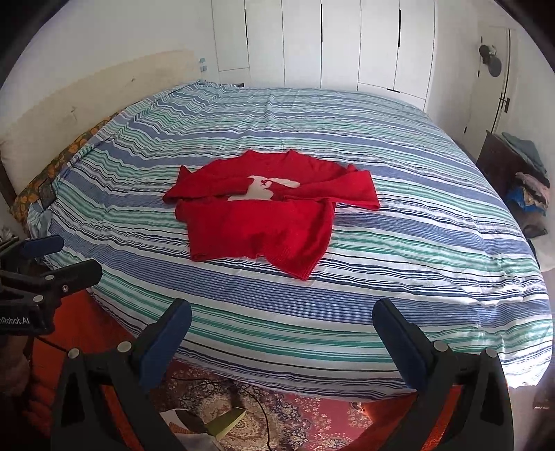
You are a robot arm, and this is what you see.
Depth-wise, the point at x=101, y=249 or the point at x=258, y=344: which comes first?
the point at x=258, y=344

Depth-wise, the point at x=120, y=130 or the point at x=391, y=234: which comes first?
the point at x=391, y=234

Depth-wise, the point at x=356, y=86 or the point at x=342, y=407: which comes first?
the point at x=342, y=407

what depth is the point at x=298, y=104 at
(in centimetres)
102.5 cm

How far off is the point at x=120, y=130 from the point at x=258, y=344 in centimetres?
101.9 cm

